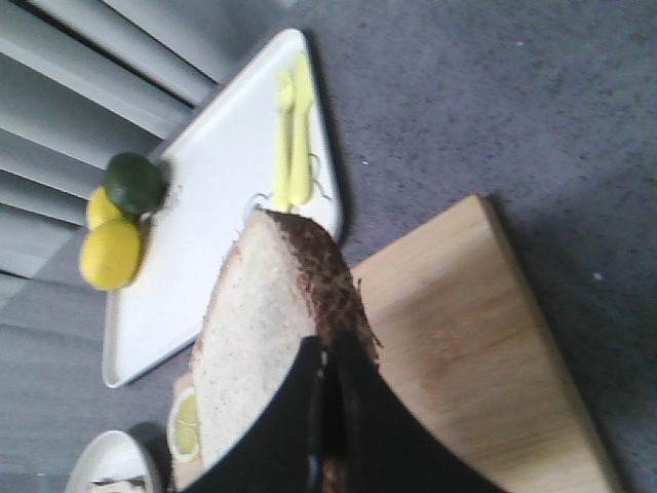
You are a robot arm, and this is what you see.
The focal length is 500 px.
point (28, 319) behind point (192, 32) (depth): 295 mm.
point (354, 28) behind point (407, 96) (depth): 77 mm.
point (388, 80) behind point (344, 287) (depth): 271 mm.
